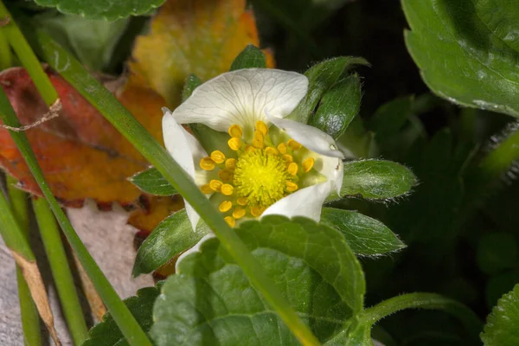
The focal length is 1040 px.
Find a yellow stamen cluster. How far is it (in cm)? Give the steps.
Location: (254, 173)
Edge pixels: (204, 193), (302, 147)
Span in the image = sqrt((302 - 204)^2 + (193 - 147)^2) = 108 px
Real span ≈ 1.2 cm
Distance = focal length * real span / span in the image = 1040 * 1.2 / 108 = 11.6 cm
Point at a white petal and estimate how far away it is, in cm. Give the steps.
Location: (242, 98)
Edge pixels: (173, 113), (306, 84)
Span in the image = sqrt((306 - 173)^2 + (113 - 84)^2) = 136 px
Real span ≈ 1.5 cm
Distance = focal length * real span / span in the image = 1040 * 1.5 / 136 = 11.5 cm
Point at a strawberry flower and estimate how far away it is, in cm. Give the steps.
Location: (254, 148)
Edge pixels: (185, 101), (327, 196)
Span in the image = sqrt((327 - 185)^2 + (196 - 101)^2) = 171 px
Real span ≈ 1.9 cm
Distance = focal length * real span / span in the image = 1040 * 1.9 / 171 = 11.6 cm
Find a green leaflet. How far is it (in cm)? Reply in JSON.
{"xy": [362, 232], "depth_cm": 11.0}
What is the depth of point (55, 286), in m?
0.123
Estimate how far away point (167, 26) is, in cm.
13.7
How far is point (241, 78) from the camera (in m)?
0.108
